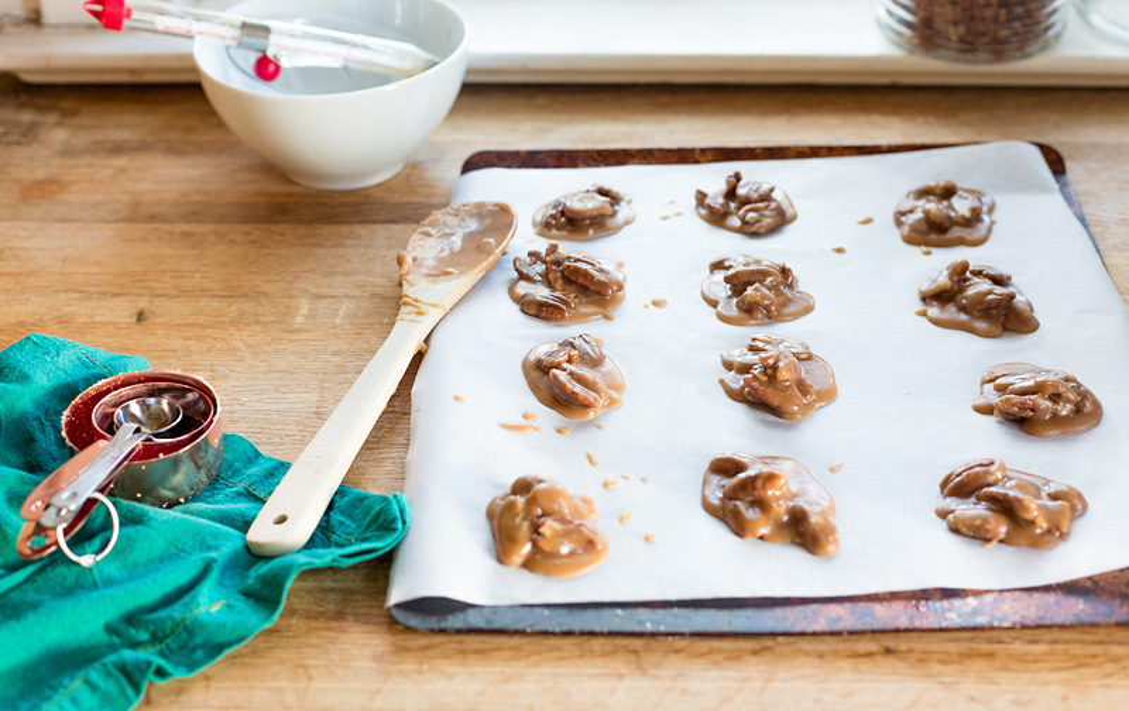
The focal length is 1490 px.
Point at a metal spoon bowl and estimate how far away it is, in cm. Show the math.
Position in the image: (148, 415)
Endpoints: (115, 414), (182, 415)
Apparent size = √((182 − 115)² + (415 − 414)²) = 67 px
Real size ≈ 3.4 cm
Distance = focal length × real size ÷ apparent size = 1490 × 3.4 ÷ 67 = 75.6 cm
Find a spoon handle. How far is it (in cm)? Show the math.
Position in the image: (337, 445)
Endpoints: (261, 555), (428, 309)
Apparent size = √((428 − 261)² + (555 − 309)²) = 297 px
Real size ≈ 14.9 cm
Distance = focal length × real size ÷ apparent size = 1490 × 14.9 ÷ 297 = 74.8 cm
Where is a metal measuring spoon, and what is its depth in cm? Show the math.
Position in the image: (113, 454)
Endpoints: (43, 526), (167, 398)
Apparent size = √((167 − 43)² + (526 − 398)²) = 178 px
Real size ≈ 8.5 cm
Distance = focal length × real size ÷ apparent size = 1490 × 8.5 ÷ 178 = 71.2 cm
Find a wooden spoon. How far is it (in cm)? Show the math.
Position in the image: (360, 408)
Endpoints: (264, 555), (487, 205)
Apparent size = √((487 − 264)² + (555 − 205)²) = 415 px
Real size ≈ 23.0 cm
Distance = focal length × real size ÷ apparent size = 1490 × 23.0 ÷ 415 = 82.6 cm
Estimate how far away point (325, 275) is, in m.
0.937
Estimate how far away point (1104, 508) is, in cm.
74.3
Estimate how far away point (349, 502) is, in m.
0.756
